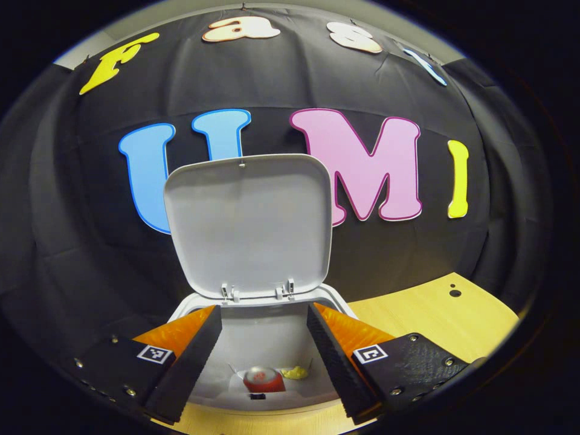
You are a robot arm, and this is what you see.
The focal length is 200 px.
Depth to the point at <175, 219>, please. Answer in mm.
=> Approx. 198 mm
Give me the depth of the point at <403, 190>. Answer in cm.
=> Approx. 44.6 cm
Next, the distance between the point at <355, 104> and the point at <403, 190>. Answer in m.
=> Approx. 0.279 m
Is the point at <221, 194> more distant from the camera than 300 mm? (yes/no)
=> No
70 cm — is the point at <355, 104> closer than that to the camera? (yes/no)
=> Yes
